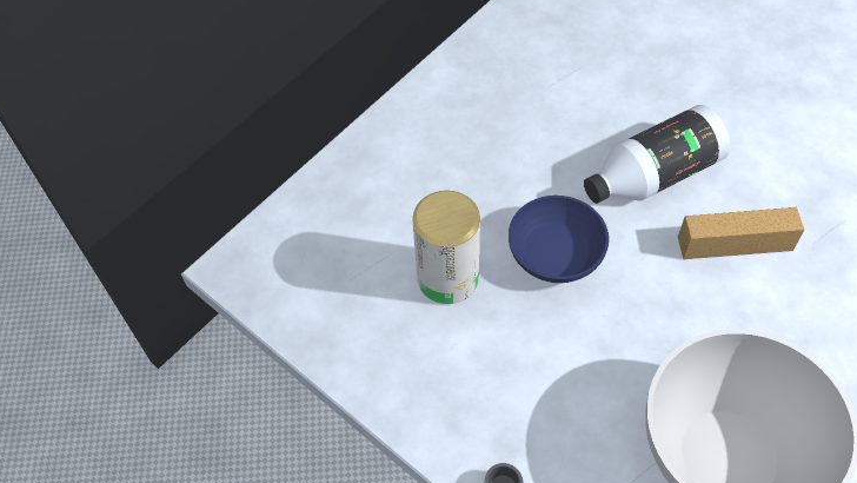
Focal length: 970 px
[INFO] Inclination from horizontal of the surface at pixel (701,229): 0°
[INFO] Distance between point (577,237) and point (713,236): 14.1 cm
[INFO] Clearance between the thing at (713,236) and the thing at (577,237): 8.1 cm
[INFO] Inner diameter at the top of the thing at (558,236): 9.9 cm
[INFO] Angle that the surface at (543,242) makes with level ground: 0°
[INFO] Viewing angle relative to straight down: 33°
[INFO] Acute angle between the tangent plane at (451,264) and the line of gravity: 0°
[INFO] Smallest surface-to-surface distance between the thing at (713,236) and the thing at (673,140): 4.6 cm
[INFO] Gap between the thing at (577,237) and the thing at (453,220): 3.5 cm
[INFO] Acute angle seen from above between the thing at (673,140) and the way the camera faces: 63°
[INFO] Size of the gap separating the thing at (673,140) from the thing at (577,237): 1.3 cm
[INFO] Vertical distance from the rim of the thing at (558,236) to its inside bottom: 2.8 cm
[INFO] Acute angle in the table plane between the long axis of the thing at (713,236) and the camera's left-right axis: 4°
